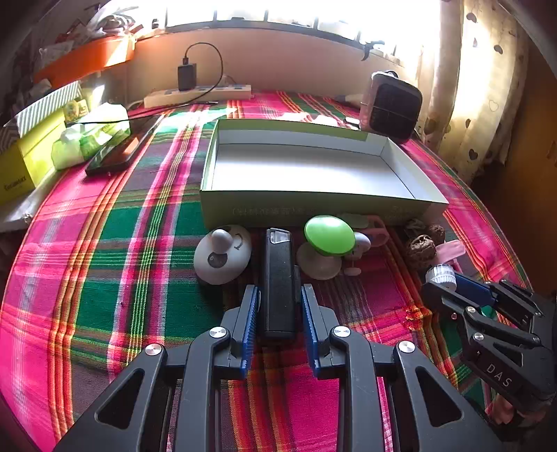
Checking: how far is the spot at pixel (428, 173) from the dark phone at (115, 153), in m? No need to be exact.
0.50 m
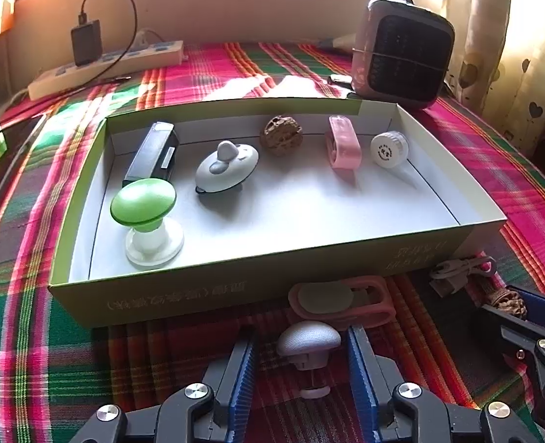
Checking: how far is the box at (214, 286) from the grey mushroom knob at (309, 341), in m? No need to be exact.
0.04 m
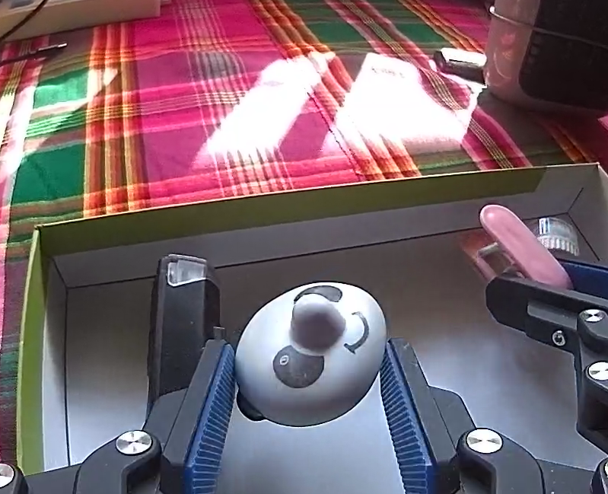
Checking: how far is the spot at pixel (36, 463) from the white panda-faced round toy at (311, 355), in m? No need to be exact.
0.08 m
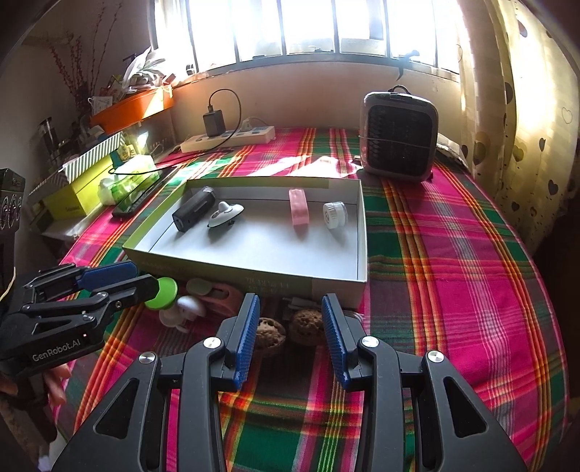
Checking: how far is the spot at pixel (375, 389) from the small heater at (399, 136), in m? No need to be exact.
0.31 m
